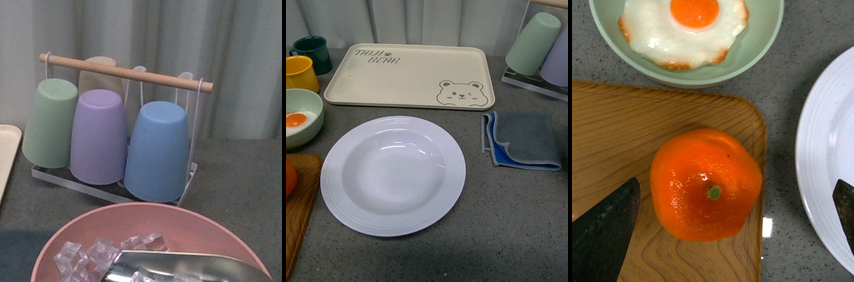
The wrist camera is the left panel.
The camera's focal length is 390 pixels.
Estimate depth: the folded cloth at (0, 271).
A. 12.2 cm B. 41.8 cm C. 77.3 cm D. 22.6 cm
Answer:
B
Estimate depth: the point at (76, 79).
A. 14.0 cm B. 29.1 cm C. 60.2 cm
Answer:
C
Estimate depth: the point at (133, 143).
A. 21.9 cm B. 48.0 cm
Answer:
B
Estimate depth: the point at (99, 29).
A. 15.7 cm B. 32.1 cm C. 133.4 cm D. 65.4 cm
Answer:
D
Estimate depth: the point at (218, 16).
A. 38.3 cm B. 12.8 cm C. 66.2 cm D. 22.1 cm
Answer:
C
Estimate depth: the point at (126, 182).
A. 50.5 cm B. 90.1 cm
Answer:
A
